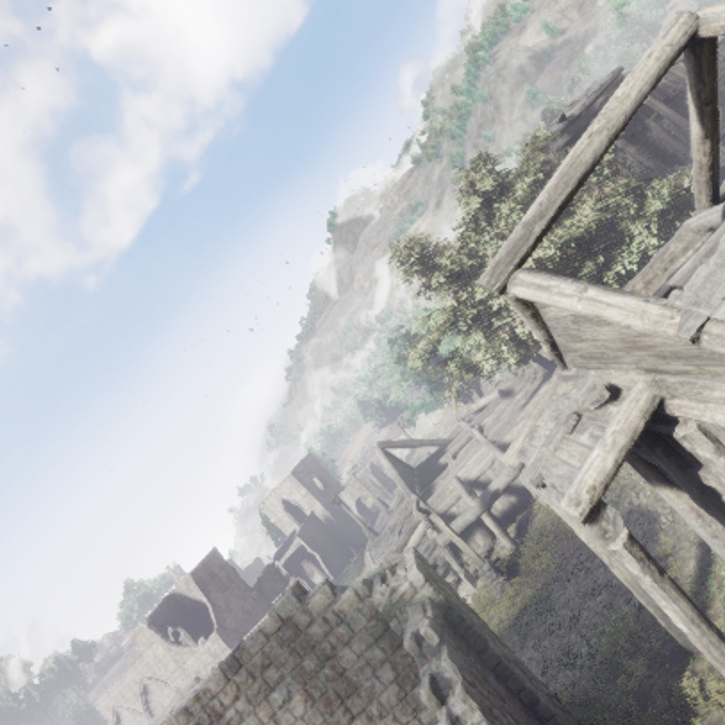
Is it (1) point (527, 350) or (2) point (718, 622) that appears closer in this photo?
(2) point (718, 622)

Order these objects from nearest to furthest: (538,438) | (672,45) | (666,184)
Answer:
1. (672,45)
2. (538,438)
3. (666,184)

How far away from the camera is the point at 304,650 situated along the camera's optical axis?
13.9 metres

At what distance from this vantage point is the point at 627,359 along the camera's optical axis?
9.23m

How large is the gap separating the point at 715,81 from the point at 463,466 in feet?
66.8

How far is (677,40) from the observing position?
28.4 ft

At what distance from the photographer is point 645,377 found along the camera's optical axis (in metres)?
9.22

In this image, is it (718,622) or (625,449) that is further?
(718,622)

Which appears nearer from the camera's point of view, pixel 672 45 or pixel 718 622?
pixel 672 45

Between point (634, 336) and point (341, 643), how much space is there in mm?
9856

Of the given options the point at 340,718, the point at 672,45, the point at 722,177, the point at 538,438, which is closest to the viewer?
the point at 672,45

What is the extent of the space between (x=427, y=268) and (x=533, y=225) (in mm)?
15166

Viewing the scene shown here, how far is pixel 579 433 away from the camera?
10.9 m

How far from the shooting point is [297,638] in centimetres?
1385

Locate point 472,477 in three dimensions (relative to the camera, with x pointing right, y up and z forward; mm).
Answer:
(4907, -5100, 27486)

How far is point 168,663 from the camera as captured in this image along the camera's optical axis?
42345 millimetres

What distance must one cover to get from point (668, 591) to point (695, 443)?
2.18 metres

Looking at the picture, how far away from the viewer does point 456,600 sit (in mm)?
14020

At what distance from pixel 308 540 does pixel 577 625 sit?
43765mm

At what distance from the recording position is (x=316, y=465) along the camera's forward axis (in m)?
67.5

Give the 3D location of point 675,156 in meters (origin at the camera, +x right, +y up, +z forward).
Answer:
(14.05, 9.47, 26.41)

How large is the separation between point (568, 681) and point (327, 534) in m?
47.1

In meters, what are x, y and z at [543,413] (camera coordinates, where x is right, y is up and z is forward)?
(4.02, -1.05, 13.49)
